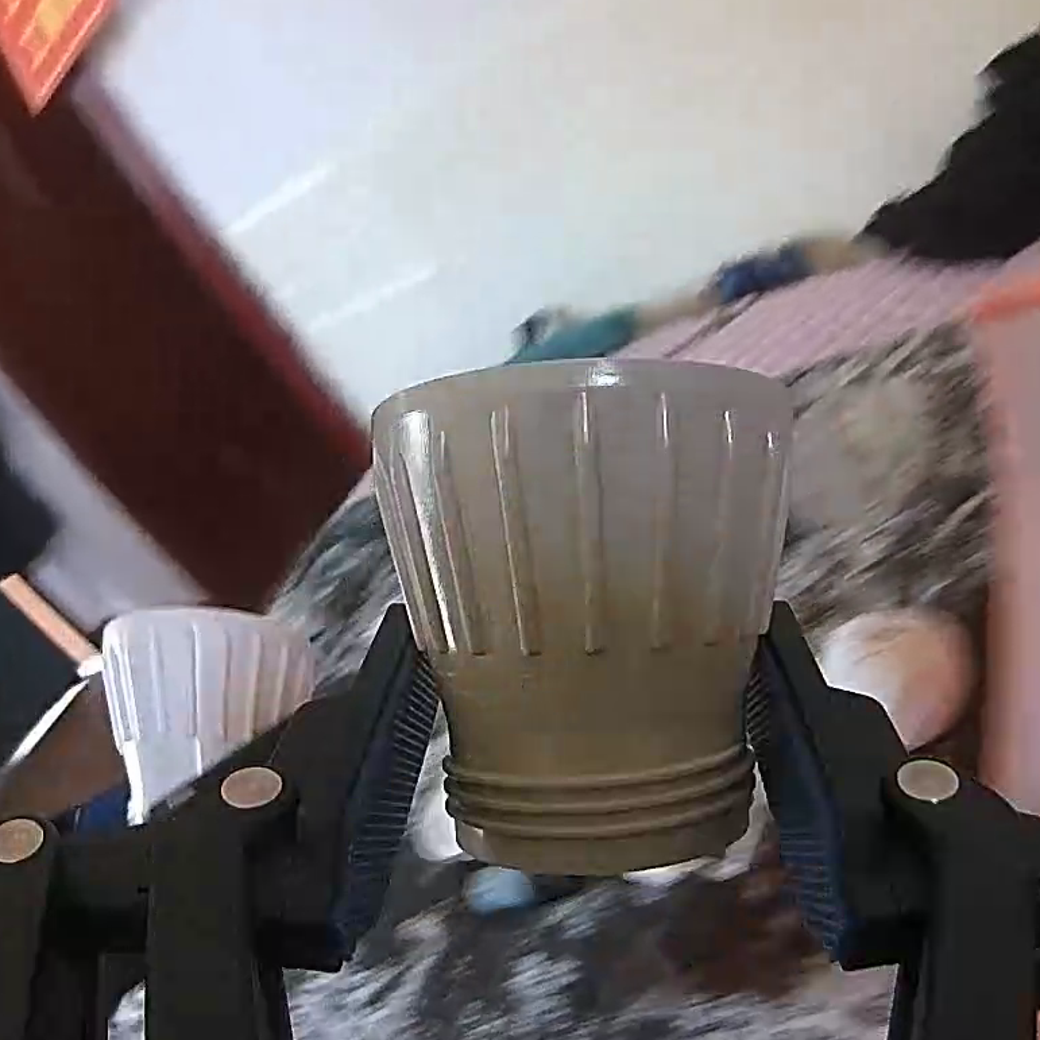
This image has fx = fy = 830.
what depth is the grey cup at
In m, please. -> The camera is 0.095 m from the grey cup.
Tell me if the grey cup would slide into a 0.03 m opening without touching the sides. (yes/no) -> No.
